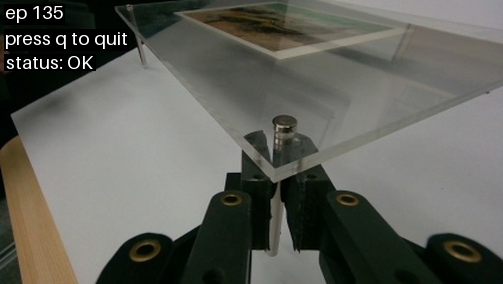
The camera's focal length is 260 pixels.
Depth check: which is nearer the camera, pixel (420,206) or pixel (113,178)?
Pixel (420,206).
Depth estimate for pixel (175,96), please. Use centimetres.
About 26.5 cm.
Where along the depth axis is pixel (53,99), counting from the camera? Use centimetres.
About 34.1 cm.
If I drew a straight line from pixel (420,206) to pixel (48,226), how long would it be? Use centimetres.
About 23.6 cm.
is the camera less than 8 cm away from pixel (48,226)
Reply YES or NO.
NO.
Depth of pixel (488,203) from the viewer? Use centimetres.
About 12.2 cm.
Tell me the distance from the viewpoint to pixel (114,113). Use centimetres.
About 27.2 cm.
